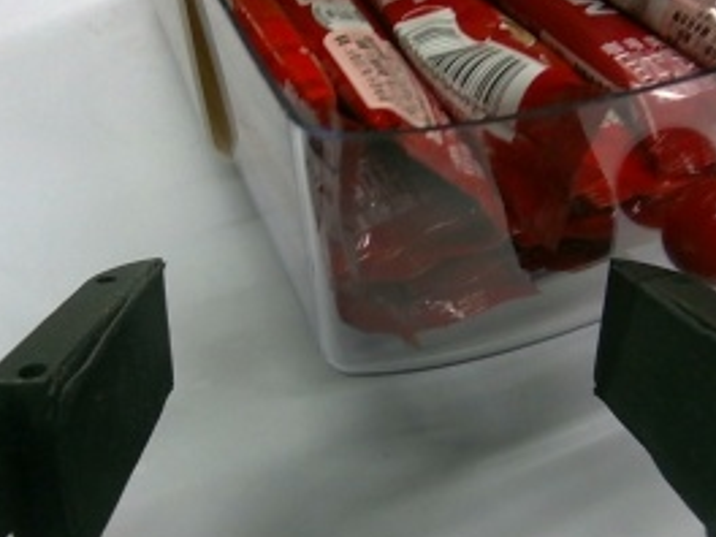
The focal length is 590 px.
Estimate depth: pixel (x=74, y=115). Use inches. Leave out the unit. 8.0
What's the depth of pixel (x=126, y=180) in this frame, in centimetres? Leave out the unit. 18.2
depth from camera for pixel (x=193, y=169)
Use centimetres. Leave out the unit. 18.5
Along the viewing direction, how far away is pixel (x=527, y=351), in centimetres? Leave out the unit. 14.3
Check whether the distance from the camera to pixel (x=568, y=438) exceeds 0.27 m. No
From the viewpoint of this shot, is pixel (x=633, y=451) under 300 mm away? Yes
